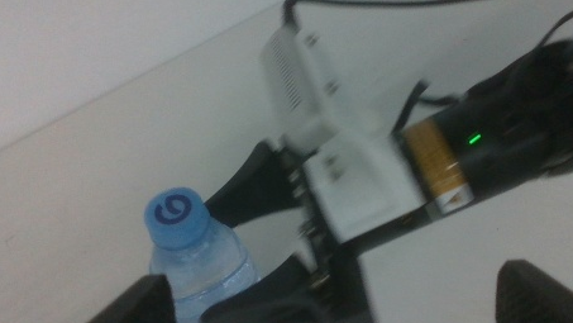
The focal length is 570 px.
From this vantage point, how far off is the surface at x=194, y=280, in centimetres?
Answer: From where the picture was taken, the surface at x=194, y=280 is about 32.6 centimetres away.
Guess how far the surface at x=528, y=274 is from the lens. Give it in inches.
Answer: The surface at x=528, y=274 sits 4.2 inches from the camera.
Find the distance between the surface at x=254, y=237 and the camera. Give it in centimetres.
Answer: Seen from the camera, the surface at x=254, y=237 lies at a depth of 49.8 centimetres.
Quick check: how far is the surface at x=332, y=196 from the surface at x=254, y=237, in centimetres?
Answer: As the crow flies, the surface at x=332, y=196 to the surface at x=254, y=237 is 22.6 centimetres.
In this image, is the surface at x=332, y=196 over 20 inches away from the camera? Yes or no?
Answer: No.
